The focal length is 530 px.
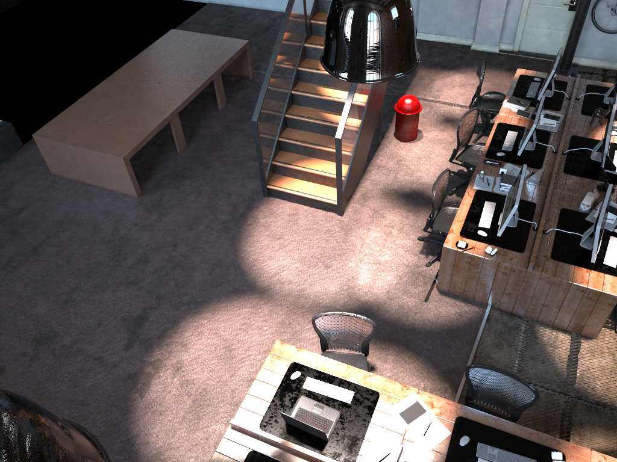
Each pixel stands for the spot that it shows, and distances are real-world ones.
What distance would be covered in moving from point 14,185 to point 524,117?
7.55 m

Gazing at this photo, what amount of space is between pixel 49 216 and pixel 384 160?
4922mm

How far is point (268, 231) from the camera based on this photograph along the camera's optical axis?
712 centimetres

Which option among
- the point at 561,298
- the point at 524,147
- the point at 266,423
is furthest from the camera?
the point at 524,147

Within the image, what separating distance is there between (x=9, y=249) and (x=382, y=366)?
5178 millimetres

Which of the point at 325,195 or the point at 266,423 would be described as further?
the point at 325,195

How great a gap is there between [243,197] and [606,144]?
4.64 metres

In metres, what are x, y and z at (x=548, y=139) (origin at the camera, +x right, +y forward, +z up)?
(3.13, 6.97, 1.20)

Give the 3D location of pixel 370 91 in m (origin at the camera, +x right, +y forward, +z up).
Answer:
(0.82, 7.10, 1.85)

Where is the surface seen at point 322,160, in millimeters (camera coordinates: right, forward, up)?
(197, 7432, 985)

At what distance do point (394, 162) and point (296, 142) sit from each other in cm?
159

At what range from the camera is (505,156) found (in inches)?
267

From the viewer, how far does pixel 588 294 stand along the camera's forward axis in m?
5.31

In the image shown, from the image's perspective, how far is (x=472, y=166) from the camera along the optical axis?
7041 mm

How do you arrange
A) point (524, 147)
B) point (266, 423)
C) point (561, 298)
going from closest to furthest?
point (266, 423)
point (561, 298)
point (524, 147)

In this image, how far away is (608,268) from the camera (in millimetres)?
5403

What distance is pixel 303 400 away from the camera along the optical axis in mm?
4567

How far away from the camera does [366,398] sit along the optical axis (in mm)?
4566

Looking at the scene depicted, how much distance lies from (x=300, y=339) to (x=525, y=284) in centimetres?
246

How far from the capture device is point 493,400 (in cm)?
466

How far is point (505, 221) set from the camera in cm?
554

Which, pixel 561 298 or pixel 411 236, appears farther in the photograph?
pixel 411 236

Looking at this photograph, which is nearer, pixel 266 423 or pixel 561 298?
pixel 266 423
